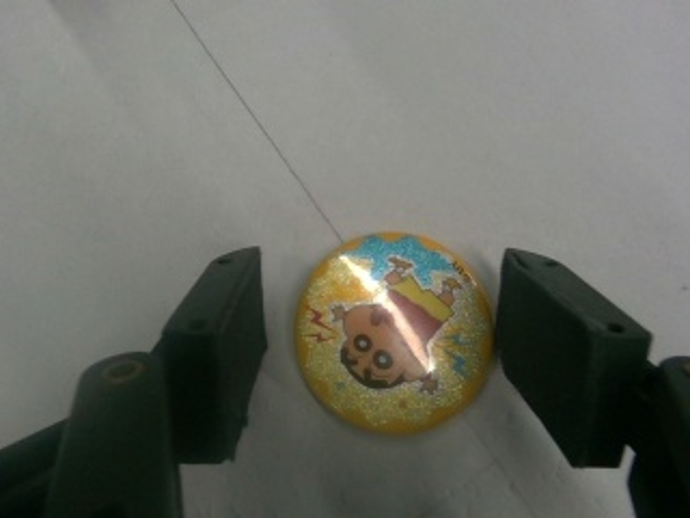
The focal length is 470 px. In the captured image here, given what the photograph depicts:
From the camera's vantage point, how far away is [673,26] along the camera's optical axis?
0.12 metres

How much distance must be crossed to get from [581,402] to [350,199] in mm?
67

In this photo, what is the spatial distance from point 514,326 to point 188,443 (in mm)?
58

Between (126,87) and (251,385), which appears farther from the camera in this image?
(126,87)

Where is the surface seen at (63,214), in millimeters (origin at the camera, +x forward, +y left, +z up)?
(113, 69, 11)

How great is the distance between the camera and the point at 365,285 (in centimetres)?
10.3

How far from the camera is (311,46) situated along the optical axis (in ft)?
0.40

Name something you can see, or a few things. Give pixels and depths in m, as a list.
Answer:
- white counter [46,162]: 0.116 m

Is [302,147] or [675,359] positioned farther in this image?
[302,147]

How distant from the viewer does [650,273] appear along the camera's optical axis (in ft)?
0.36

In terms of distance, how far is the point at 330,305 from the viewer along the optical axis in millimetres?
102

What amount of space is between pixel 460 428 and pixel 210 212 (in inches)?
3.01

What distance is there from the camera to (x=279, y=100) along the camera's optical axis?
11.9cm

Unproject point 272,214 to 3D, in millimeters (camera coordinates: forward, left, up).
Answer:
(113, 17, 11)

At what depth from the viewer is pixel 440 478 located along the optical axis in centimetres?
10.2

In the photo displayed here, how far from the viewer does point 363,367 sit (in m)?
0.10

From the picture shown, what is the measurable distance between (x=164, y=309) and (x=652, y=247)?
0.381 ft
